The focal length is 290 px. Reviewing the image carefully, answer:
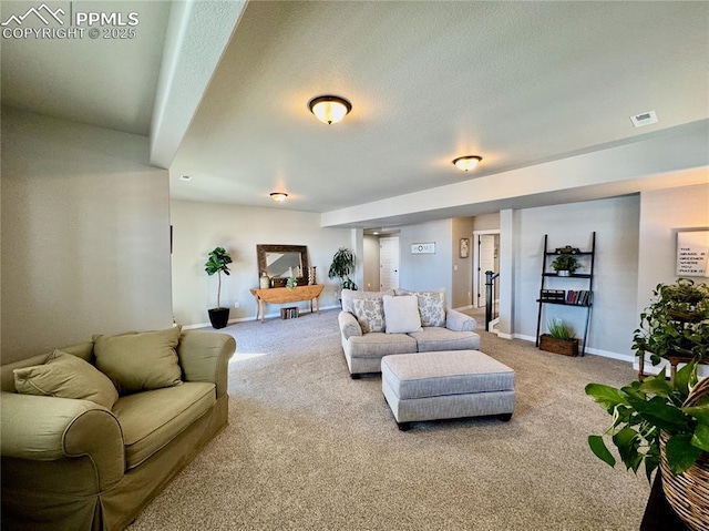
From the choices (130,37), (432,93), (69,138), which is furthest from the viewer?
(69,138)

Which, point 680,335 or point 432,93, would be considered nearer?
point 432,93

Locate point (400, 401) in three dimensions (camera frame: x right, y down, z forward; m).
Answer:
(0.35, 1.02, 2.15)

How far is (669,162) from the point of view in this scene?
8.43ft

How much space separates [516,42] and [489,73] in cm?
24

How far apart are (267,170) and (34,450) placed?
3074mm

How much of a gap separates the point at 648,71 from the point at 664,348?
234 cm

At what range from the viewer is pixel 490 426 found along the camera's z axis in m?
2.24

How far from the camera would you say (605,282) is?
3846mm

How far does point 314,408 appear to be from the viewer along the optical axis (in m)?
2.52

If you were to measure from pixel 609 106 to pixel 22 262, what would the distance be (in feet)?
14.6

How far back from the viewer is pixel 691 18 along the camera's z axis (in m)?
1.34

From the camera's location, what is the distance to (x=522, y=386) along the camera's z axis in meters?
2.90

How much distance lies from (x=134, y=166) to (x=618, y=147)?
4.59m

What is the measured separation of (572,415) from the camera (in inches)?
93.0

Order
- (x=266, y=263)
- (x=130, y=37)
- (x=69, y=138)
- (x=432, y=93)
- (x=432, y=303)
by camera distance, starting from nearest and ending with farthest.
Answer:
(x=130, y=37)
(x=432, y=93)
(x=69, y=138)
(x=432, y=303)
(x=266, y=263)

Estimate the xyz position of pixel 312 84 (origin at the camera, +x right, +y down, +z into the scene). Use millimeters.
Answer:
(-263, -1145, 1820)

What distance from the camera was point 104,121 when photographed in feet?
7.58

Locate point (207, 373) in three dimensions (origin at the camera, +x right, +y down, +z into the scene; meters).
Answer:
(-1.08, 0.79, 2.11)

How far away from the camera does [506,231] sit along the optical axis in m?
4.64

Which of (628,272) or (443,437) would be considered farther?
(628,272)

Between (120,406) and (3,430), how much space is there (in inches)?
21.4

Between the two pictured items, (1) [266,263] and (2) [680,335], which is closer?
(2) [680,335]
